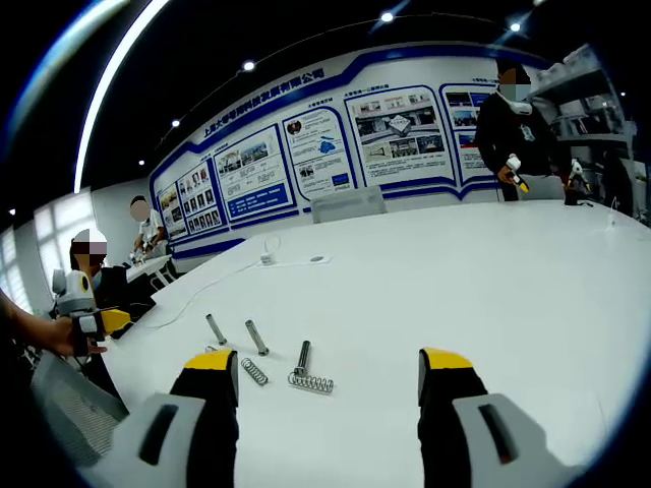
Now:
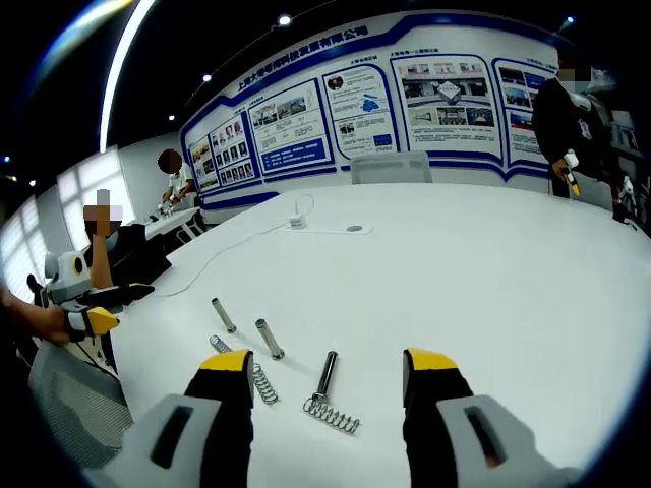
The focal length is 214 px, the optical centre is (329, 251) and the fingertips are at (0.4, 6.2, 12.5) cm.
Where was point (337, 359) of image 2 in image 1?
[311, 346]
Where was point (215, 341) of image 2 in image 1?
[210, 349]
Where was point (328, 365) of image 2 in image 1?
[304, 351]
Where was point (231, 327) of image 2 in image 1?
[222, 340]
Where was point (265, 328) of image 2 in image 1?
[253, 328]
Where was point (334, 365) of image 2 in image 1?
[308, 351]
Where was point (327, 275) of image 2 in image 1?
[297, 295]
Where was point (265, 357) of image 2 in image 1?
[253, 355]
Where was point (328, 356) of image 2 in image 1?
[303, 344]
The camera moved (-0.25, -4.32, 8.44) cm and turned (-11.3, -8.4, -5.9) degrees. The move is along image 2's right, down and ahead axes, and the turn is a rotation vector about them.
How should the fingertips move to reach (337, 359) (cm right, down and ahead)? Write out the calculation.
In image 1: (311, 346)
Lens distortion: small
Without the rotation = (311, 346) rotated by (11.3, 8.4, 5.9) degrees = (336, 298)
Shift in y = 298 - 359 = -61 px
Pixels from centre = 298 - 251 = 47 px
Depth = (focal length · move down - pixels from centre · move ahead) / shift = (214 · (-4.32) - 47 · 8.44) / (-61) = (-924.48 - 396.68) / (-61) = -1321.16 / (-61) = 21.7 cm
Right of the camera ≈ 0.9 cm
Down from the camera ≈ 12.0 cm
Offset = (right, down, depth) - fingertips = (0.9, 12.0, 21.7) - (0.4, 6.2, 12.5) = (0.5, 5.8, 9.2) cm
Between the fingers? no
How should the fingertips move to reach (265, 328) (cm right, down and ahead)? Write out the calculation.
In image 1: (253, 328)
Lens distortion: small
Without the rotation = (253, 328) rotated by (11.3, 8.4, 5.9) degrees = (285, 275)
Shift in y = 275 - 328 = -53 px
Pixels from centre = 275 - 251 = 24 px
Depth = (focal length · move down - pixels from centre · move ahead) / shift = (214 · (-4.32) - 24 · 8.44) / (-53) = (-924.48 - 202.56) / (-53) = -1127.04 / (-53) = 21.3 cm
Right of the camera ≈ -6.8 cm
Down from the camera ≈ 8.3 cm
Offset = (right, down, depth) - fingertips = (-6.8, 8.3, 21.3) - (0.4, 6.2, 12.5) = (-7.2, 2.1, 8.8) cm
Between the fingers? no
